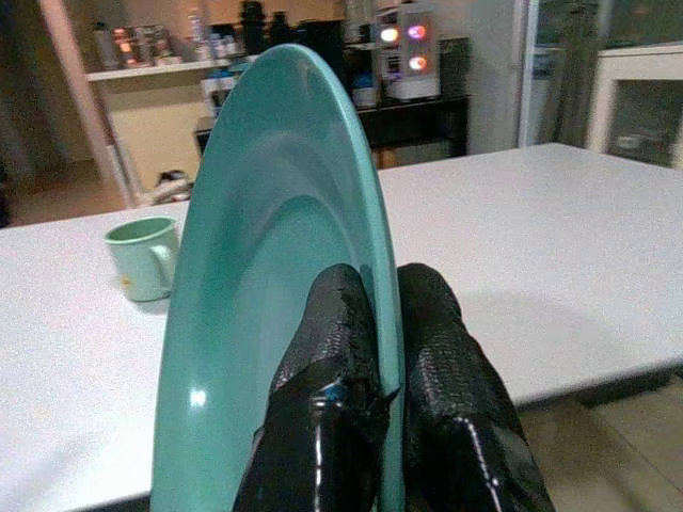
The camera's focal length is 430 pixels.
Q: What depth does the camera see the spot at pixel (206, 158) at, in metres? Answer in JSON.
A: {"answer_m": 0.199}
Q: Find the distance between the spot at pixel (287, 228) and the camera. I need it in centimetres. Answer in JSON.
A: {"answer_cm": 16.3}
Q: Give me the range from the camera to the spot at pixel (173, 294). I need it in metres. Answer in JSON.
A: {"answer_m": 0.224}
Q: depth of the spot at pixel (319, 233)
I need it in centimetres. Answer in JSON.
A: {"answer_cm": 13.8}
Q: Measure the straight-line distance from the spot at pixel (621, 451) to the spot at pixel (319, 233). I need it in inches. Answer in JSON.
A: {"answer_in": 45.5}
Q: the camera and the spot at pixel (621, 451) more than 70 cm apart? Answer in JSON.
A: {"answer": true}
